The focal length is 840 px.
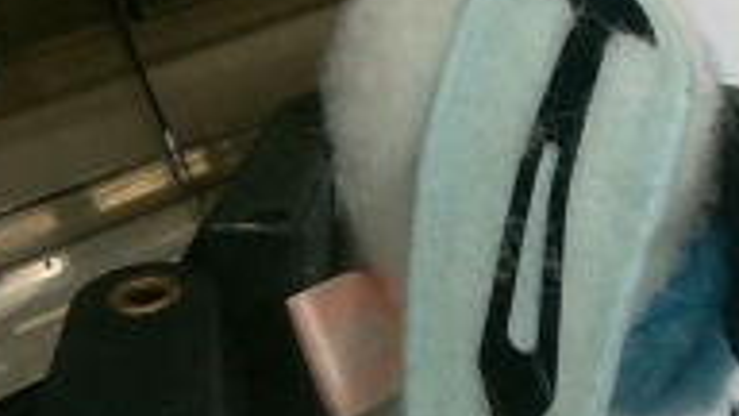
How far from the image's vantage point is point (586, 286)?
7.2cm

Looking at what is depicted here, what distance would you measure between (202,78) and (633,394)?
0.356 ft

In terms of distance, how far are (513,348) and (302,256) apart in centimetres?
2.0

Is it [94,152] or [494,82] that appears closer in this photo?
[494,82]

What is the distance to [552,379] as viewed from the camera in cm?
7.5

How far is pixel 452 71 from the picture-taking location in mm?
68

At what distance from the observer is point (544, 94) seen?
7.0cm

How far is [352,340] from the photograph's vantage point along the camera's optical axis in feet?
0.246

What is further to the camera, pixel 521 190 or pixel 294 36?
pixel 294 36

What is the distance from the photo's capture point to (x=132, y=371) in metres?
0.065

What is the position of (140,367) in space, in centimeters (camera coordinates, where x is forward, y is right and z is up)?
(6.5, -1.7, -1.2)

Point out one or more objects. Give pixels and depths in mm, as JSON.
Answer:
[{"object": "soft round toy", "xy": [525, 221], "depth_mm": 70}]

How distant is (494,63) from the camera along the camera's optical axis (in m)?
0.069

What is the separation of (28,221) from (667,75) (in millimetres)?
118

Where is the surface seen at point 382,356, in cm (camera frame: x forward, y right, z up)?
(7.6, 0.1, -1.3)

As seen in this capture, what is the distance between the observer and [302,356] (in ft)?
0.253
